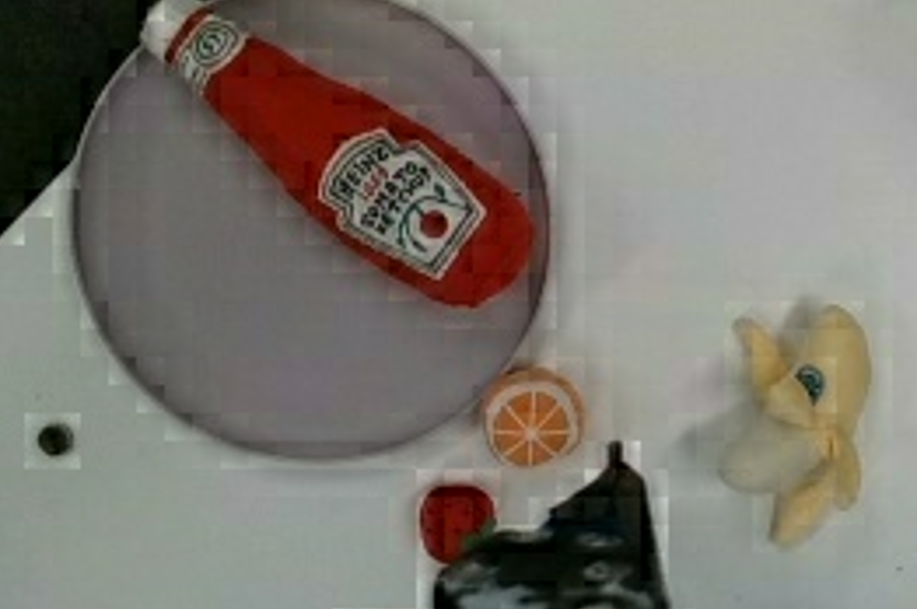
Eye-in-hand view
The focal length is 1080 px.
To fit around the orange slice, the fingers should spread 5 cm.
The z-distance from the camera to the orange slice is 54 cm.
